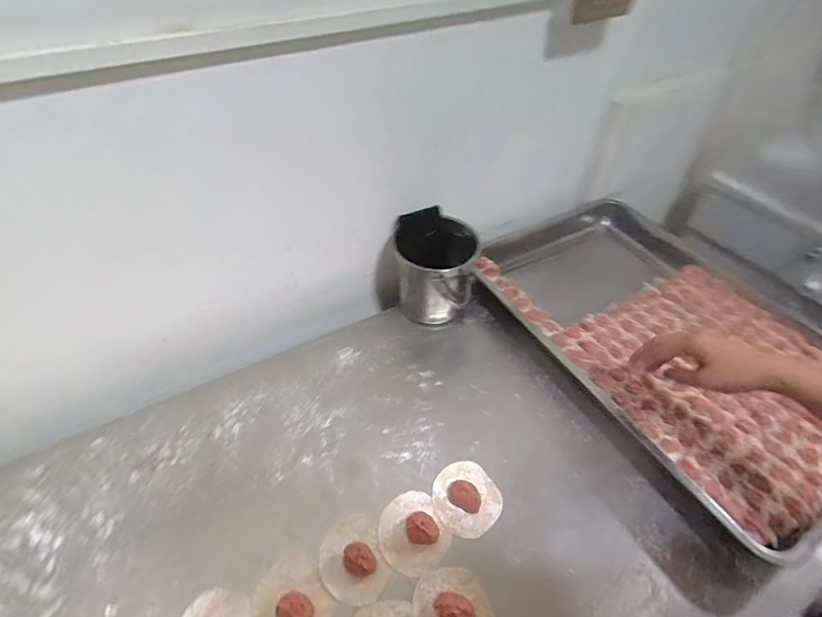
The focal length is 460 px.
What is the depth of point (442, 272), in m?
0.675
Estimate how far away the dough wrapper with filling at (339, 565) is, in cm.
50.5
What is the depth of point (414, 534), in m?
0.516
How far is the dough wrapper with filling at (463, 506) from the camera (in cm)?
55.3
